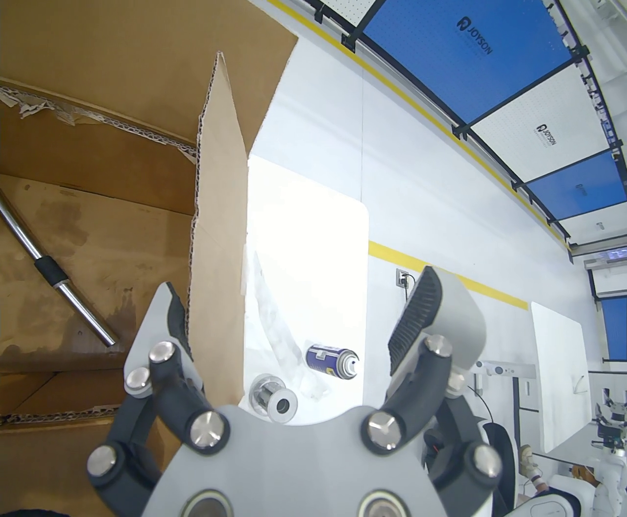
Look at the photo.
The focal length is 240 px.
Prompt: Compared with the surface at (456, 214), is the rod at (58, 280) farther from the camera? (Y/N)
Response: N.

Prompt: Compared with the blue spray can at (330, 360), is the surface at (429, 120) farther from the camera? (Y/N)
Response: Y.

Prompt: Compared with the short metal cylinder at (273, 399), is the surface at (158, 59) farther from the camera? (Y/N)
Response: N.

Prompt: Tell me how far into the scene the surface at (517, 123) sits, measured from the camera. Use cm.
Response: About 224.6 centimeters.

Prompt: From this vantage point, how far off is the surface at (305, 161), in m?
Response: About 1.327 meters.

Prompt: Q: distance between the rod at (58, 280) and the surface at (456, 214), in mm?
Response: About 2506 millimeters.

